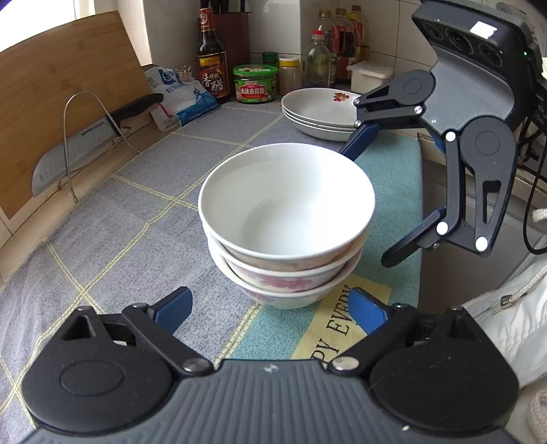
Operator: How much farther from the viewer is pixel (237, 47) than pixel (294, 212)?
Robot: 12.8 inches.
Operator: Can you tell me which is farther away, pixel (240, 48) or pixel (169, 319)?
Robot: Pixel (240, 48).
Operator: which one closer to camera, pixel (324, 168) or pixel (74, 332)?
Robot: Pixel (74, 332).
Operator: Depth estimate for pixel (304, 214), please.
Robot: 7.3 inches.
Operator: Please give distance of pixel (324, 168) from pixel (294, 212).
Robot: 1.6 inches.
